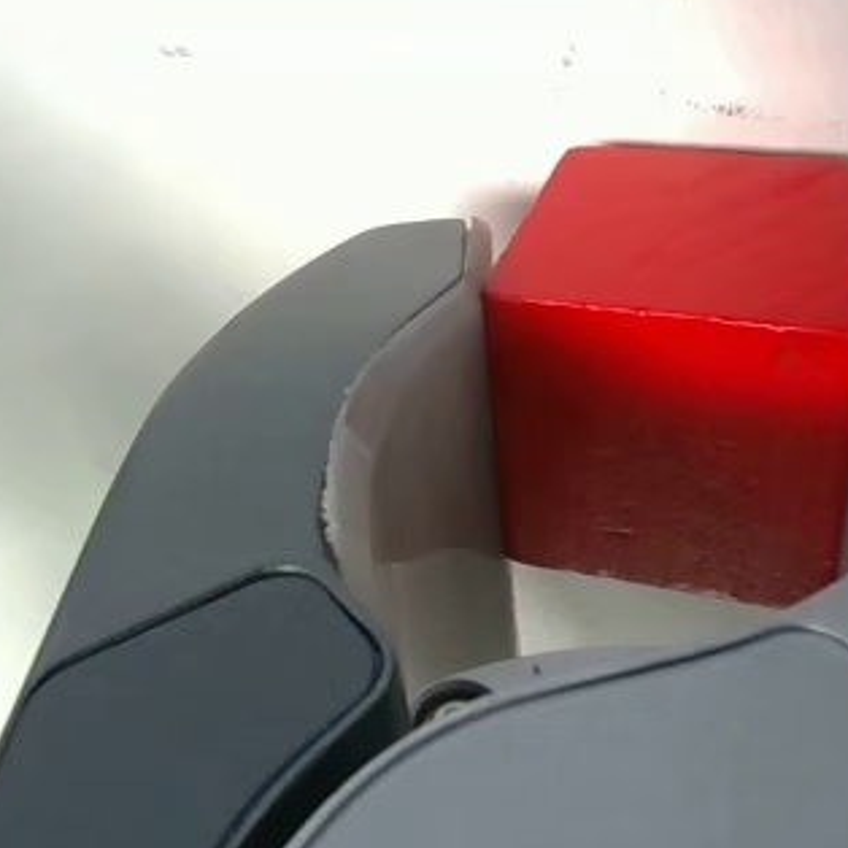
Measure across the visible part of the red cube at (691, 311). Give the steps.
Physical size ≈ 5.8 cm
Opposite edges: (644, 582), (720, 148)
Apparent size = √((720 − 644)² + (582 − 148)²) = 441 px
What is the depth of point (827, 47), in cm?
13.5
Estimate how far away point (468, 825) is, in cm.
5.5
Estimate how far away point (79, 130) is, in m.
0.18
